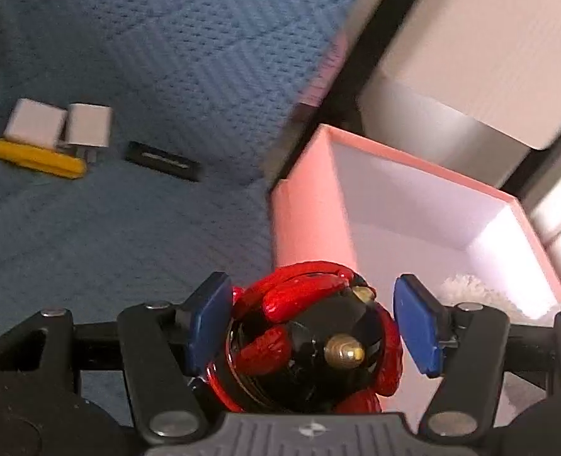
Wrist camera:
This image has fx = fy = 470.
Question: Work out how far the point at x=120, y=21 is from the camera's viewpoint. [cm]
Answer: about 40.0 cm

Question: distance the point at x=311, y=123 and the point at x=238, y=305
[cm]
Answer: about 40.0 cm

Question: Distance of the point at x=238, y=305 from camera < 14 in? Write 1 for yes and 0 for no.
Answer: 1

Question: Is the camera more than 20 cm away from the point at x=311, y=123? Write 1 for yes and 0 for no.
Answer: 1

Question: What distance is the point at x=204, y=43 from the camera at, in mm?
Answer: about 425 mm

